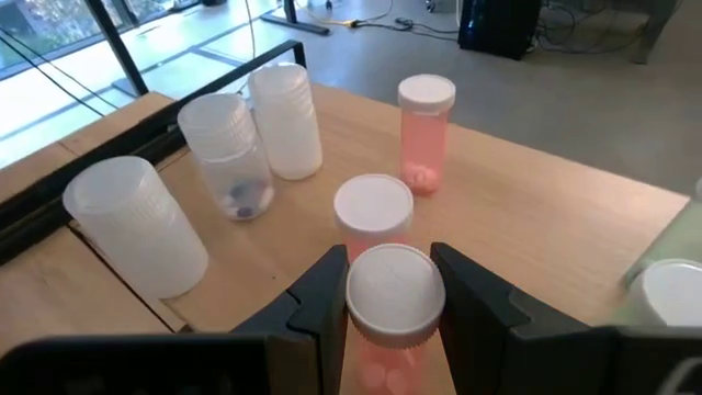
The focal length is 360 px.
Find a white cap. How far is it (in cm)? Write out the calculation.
Position in the image: (396, 292)
Endpoints: (395, 244), (395, 347)
Apparent size = 347 - 244 = 103 px
Real size ≈ 2.6 cm
Depth = focal length * real size / apparent size = 360 * 2.6 / 103 = 9.1 cm
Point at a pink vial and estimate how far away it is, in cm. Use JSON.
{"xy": [425, 91], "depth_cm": 16.3}
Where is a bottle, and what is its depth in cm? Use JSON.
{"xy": [215, 121], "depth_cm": 16.1}
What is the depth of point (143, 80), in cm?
228.2
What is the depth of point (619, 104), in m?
1.998
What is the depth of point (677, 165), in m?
1.638
